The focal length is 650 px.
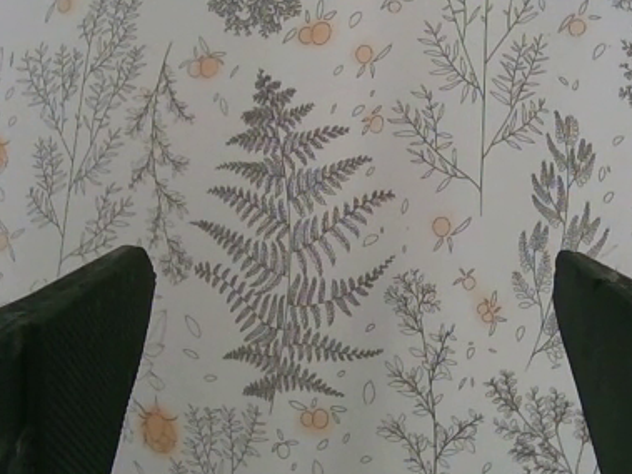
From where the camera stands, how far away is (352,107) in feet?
1.005

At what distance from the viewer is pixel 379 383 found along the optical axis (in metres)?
0.306

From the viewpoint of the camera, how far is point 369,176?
305mm

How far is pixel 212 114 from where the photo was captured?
32.6 centimetres

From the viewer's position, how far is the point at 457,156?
0.964 feet

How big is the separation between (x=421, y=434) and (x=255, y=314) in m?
0.095

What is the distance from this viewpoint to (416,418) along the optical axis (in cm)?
30.2

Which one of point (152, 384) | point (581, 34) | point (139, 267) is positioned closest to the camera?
point (139, 267)

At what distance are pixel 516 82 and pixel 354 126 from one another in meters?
0.077

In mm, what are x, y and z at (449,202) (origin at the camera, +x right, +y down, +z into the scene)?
(61, -16, 295)

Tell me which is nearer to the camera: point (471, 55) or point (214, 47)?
point (471, 55)

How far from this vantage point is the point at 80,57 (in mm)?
345

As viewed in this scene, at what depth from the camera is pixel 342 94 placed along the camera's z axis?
1.009ft

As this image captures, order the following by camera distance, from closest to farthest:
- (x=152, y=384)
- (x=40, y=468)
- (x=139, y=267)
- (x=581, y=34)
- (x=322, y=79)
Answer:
(x=40, y=468), (x=139, y=267), (x=581, y=34), (x=322, y=79), (x=152, y=384)

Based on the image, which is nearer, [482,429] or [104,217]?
[482,429]

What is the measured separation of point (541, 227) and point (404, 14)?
117 mm

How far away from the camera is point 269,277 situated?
32.0cm

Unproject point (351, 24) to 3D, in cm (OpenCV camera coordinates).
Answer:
(1.7, -10.2, 30.6)

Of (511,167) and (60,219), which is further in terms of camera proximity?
(60,219)

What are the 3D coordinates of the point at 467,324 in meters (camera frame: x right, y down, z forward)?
(0.068, 0.039, 0.295)

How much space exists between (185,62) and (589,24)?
0.195 m

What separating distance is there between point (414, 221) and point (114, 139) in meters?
0.162

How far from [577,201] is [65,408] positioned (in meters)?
0.236
